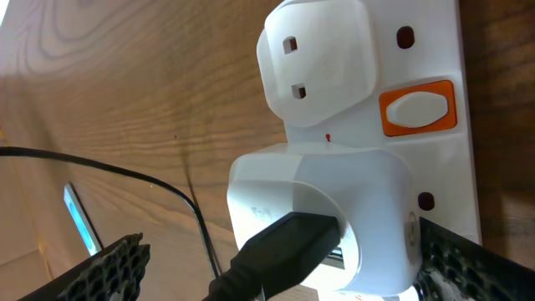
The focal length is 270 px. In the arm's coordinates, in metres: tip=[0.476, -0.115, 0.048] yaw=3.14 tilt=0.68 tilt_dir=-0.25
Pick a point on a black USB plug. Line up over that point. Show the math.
Black USB plug: pixel (279, 256)
Where the gripper would land: (339, 191)
Gap right in the picture ≈ 0.022 m, after correcting for the viewing angle (in raw pixels, the point is left of the landing spot)
Gap up in the picture ≈ 0.021 m, after correcting for the viewing angle (in raw pixels, the point is below the landing spot)
Picture right, in the arm's axes = (cos(yaw), sin(yaw)) = (cos(3.14), sin(3.14)) = (-1.000, 0.002)
Picture up, in the arm's axes = (-sin(yaw), cos(yaw)) = (-0.002, -1.000)
Move = gap right · picture right + gap up · picture up = 0.022 · (-1.000, 0.002) + 0.021 · (-0.002, -1.000) = (-0.022, -0.021) m
New position = tip + move = (0.476, -0.115) + (-0.022, -0.021) = (0.454, -0.136) m
Distance to move = √((-0.022)² + (-0.021)²) = 0.030 m
Lined up to begin with (within 0.02 m)? 0.030 ≥ 0.02, so no
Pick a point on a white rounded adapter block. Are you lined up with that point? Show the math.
White rounded adapter block: pixel (314, 47)
Where the gripper would land: (339, 191)
Gap right in the picture ≈ -0.001 m
Gap up in the picture ≈ 0.069 m
Picture right, in the arm's axes = (cos(yaw), sin(yaw)) = (cos(3.14), sin(3.14)) = (-1.000, 0.002)
Picture up, in the arm's axes = (-sin(yaw), cos(yaw)) = (-0.002, -1.000)
Move = gap right · picture right + gap up · picture up = -0.001 · (-1.000, 0.002) + 0.069 · (-0.002, -1.000) = (0.001, -0.069) m
New position = tip + move = (0.476, -0.115) + (0.001, -0.069) = (0.477, -0.184) m
Distance to move = √(0.001² + (-0.069)²) = 0.069 m
Lined up (within 0.02 m)? 0.069 ≥ 0.02, so no
